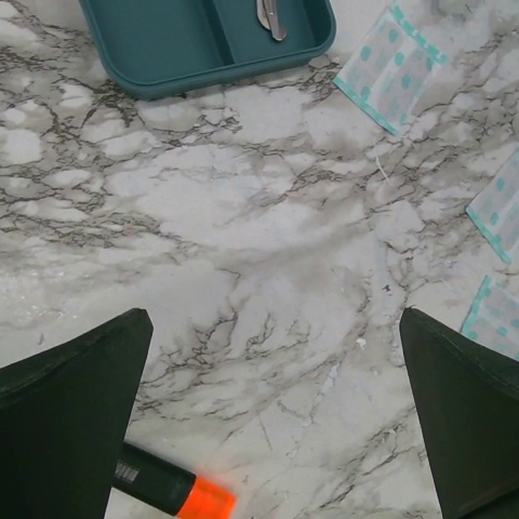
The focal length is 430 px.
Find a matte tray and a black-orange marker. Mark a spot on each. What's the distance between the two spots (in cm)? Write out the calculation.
Matte tray: at (162, 48), depth: about 27.9 cm
Black-orange marker: at (155, 481), depth: about 26.2 cm
Difference across the image: about 27.9 cm
Depth difference = 27.9 - 26.2 = 1.7 cm
Distance = sqrt(difference across the image^2 + depth difference^2) = sqrt(27.9^2 + 1.7^2) = 28.0 cm
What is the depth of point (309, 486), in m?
0.31
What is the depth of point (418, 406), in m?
0.13
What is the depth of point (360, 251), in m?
0.33
